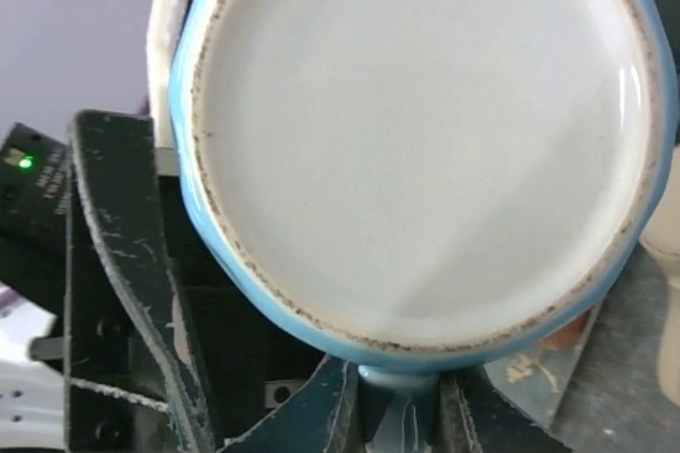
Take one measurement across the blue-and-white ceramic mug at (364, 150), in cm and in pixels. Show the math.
True size ≈ 7.4 cm
Endpoints: (177, 150), (670, 150)
Size in the image = 670 - 177 = 493 px
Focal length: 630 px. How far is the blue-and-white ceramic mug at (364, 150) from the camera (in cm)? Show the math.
Depth = focal length · true size / size in the image = 630 · 7.4 / 493 = 9.5 cm
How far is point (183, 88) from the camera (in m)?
0.091
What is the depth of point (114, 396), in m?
0.180
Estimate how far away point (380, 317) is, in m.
0.097
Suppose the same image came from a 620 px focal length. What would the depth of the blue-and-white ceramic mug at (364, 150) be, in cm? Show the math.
Depth = focal length · true size / size in the image = 620 · 7.4 / 493 = 9.3 cm
